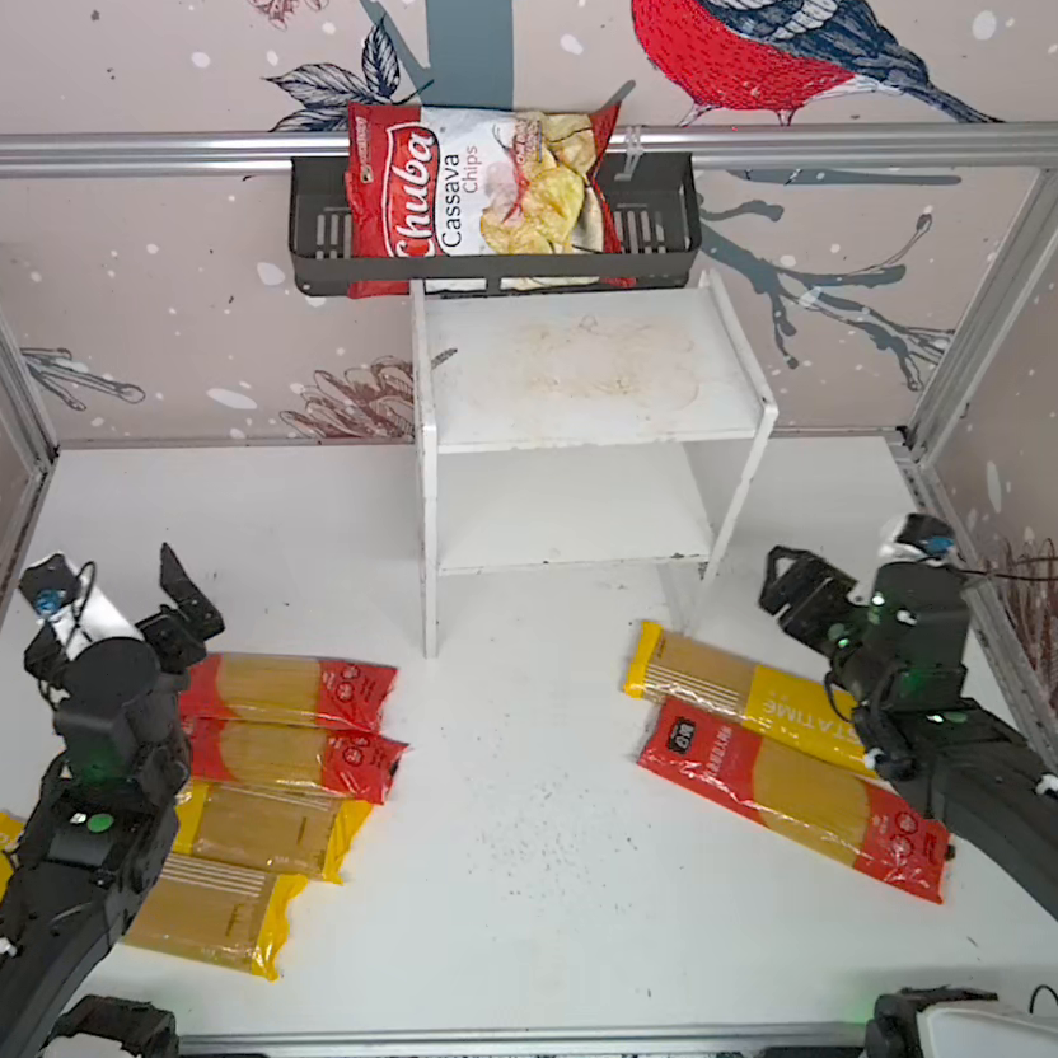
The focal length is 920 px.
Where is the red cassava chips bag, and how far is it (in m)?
(422, 179), 0.881 m
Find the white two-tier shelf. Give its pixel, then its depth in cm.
(612, 432), 78.2 cm
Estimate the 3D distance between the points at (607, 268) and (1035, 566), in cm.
61.0
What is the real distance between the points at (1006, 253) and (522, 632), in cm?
70.1
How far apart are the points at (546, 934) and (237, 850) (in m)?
0.296
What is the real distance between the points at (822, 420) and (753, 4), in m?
0.571
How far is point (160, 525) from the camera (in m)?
1.153
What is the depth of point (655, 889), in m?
0.864
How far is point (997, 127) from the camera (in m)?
0.949
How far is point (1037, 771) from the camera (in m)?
0.581
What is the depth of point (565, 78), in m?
0.933
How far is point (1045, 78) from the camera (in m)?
0.910
